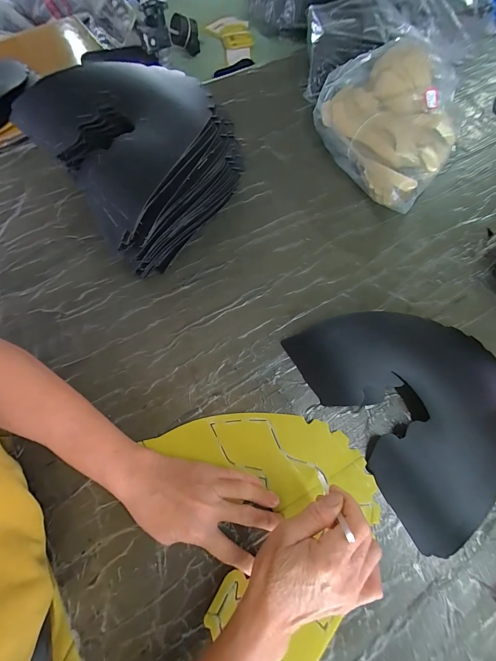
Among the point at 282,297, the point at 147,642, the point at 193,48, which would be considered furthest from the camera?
the point at 193,48

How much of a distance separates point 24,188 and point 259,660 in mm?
663

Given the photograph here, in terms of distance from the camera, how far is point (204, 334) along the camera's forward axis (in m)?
0.398

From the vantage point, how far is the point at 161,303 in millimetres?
415

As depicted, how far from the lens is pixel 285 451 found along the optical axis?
0.343m

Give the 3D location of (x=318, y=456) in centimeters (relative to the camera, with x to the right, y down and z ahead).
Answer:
(8.3, 14.7, 34.1)

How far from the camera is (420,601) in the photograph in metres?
0.293

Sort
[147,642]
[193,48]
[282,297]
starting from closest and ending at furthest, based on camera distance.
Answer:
1. [147,642]
2. [282,297]
3. [193,48]

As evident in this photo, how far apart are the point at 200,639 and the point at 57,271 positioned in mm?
466

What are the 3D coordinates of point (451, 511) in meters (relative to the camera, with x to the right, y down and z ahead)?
(0.213, 0.190, 0.306)

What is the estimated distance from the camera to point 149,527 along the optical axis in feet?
0.918

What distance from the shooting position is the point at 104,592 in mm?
285

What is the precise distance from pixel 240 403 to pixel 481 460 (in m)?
0.274

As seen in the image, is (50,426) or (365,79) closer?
(50,426)

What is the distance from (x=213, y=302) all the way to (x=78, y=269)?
0.669 ft

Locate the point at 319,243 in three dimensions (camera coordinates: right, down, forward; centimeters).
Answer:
(11.2, -13.6, 46.0)

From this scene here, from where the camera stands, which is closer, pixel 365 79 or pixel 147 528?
pixel 147 528

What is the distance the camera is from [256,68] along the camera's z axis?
594 millimetres

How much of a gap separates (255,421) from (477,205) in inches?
20.09

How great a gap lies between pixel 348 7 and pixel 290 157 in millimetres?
301

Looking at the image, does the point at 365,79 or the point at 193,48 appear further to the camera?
the point at 193,48

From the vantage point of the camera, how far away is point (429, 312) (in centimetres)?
41.5

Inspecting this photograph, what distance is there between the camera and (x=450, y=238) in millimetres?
466
